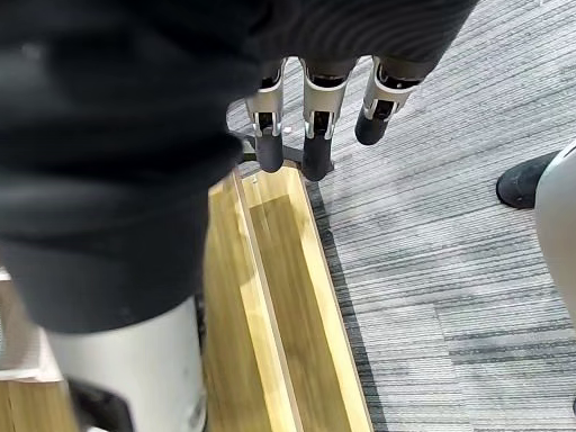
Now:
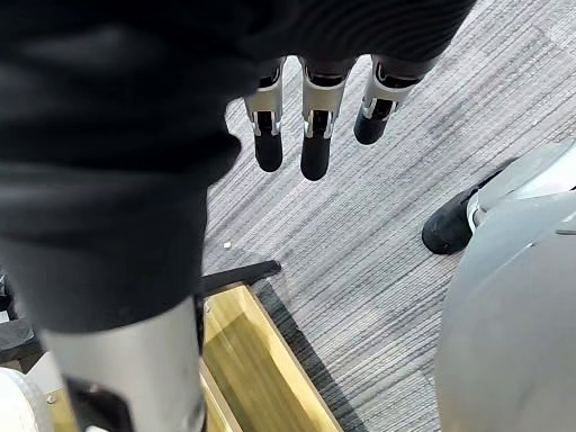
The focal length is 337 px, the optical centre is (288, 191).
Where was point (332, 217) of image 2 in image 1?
[406, 134]
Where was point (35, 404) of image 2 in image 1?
hidden
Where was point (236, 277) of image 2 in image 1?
[292, 159]
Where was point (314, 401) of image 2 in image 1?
[327, 292]
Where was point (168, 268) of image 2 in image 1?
on the gripper
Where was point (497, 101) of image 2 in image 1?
out of view
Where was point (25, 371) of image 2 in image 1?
hidden
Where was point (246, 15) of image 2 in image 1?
on the gripper
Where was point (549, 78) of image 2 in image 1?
out of view
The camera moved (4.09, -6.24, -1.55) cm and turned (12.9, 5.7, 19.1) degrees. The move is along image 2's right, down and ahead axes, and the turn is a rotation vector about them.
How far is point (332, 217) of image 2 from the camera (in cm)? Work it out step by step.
Match in image 1: (406, 134)
Lens distortion: small
Corrected for the turn = (406, 134) rotated by (-12.9, -5.7, -19.1) degrees = (356, 181)
Shift in y = 181 - 217 = -36 px
Pixels from centre = 181 - 191 = -10 px
Depth = (focal length * move down - pixels from centre * move ahead) / shift = (337 * (-6.24) - (-10) * (-1.55)) / (-36) = (-2102.88 - 15.5) / (-36) = -2118.38 / (-36) = 58.8 cm
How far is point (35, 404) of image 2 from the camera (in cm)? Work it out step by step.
Match in image 1: hidden, so can't triangulate
Estimated depth ~ 24.0 cm
